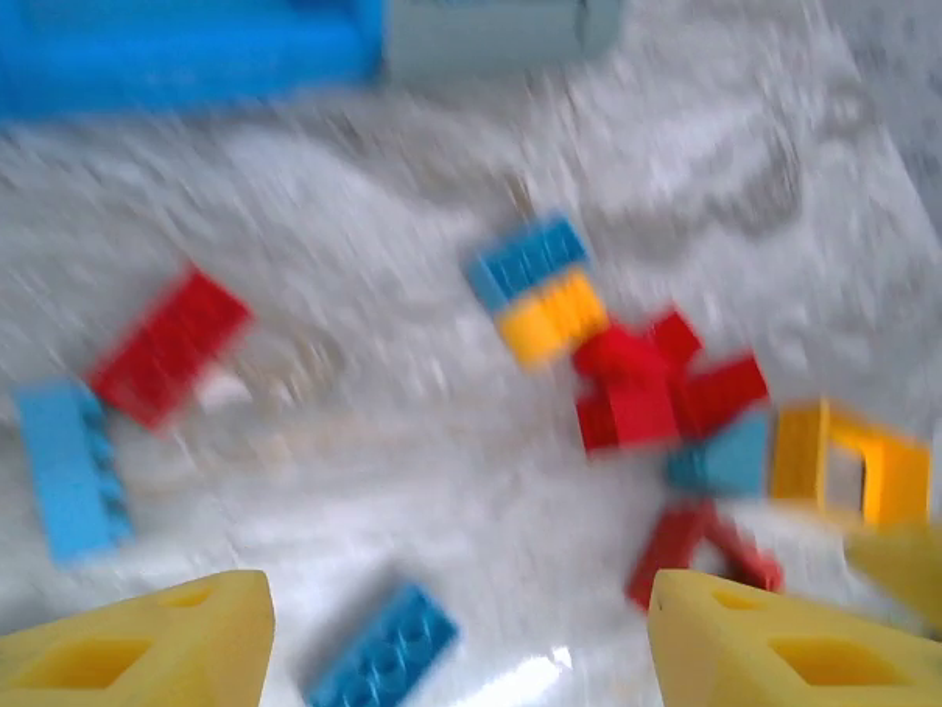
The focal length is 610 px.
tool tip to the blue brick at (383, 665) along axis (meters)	0.107
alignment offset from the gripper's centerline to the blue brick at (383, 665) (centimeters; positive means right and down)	-3.1, 14.6
